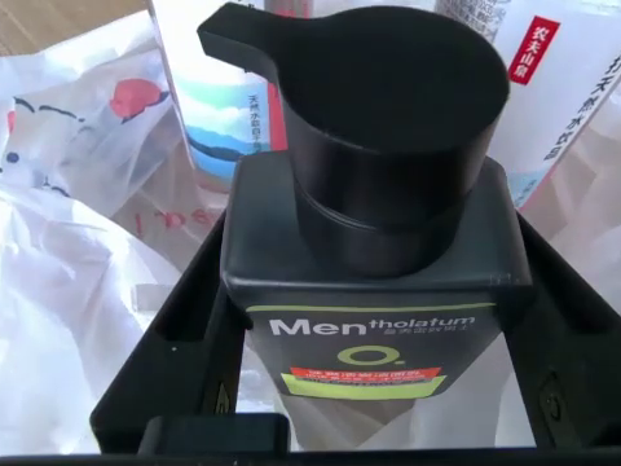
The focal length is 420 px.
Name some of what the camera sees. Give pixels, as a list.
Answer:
- upright black pump bottle [371, 259]

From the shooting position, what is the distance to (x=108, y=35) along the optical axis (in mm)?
175

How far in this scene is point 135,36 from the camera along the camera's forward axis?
0.588 ft

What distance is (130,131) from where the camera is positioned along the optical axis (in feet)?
0.647

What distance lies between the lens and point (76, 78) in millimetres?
179

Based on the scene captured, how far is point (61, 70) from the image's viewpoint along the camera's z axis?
0.174 m

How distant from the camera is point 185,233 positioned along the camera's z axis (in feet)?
0.682

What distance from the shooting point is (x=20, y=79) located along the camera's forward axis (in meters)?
0.166

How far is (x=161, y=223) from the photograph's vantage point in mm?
208
